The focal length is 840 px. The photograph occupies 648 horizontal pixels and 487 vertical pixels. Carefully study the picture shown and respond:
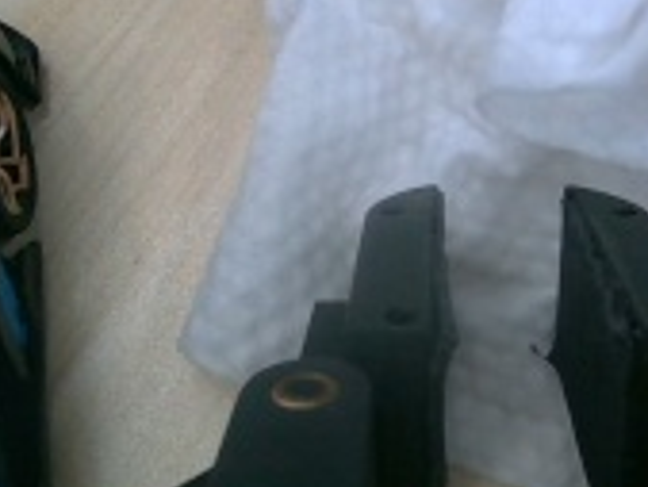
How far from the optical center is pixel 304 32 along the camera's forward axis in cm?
10.5

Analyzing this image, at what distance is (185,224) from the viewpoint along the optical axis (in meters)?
0.117

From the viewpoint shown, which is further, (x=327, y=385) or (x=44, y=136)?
(x=44, y=136)

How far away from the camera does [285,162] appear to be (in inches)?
3.85

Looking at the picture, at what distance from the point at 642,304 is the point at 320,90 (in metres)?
0.047

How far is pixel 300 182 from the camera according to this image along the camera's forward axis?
97mm

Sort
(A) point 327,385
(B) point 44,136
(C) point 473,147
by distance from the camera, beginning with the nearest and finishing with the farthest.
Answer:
(A) point 327,385
(C) point 473,147
(B) point 44,136

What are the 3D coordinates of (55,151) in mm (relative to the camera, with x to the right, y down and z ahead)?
(-37, -13, 120)

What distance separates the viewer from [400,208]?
8.7 centimetres

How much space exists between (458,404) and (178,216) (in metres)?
0.046

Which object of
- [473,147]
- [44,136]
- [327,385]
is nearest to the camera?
[327,385]

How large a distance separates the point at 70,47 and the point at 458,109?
0.061 meters

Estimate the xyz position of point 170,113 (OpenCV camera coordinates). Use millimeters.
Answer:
(-21, -19, 122)

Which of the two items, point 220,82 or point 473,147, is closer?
point 473,147

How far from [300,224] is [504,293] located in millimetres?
25

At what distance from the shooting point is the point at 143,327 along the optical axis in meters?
0.113

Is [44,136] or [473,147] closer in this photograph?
[473,147]

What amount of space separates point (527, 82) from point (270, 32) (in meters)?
0.047

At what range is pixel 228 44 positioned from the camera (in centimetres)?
12.5

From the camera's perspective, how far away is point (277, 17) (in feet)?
0.411

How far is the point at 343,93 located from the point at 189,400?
44mm

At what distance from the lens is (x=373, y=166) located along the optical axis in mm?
96

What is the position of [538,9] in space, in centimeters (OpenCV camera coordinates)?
(2.5, -2.7, 9.4)
